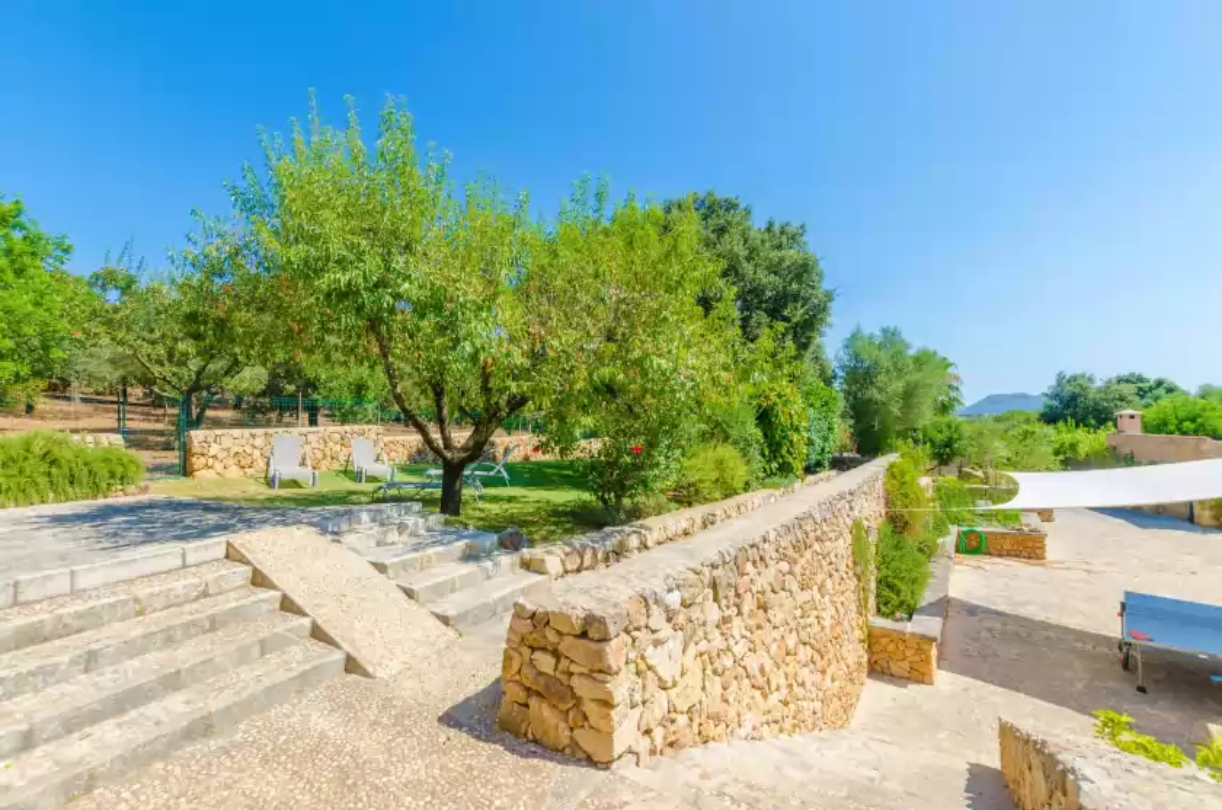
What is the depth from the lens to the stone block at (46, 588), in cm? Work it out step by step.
Opposite edges: (15, 591), (71, 580)
True span parallel to the image plane: about 38.2 cm
Apparent span = sqrt((71 - 15)^2 + (591 - 580)^2) = 57 px
Focal length: about 550 px
Distance from the camera = focal length * true span / apparent span = 550 * 38.2 / 57 = 368.6 cm
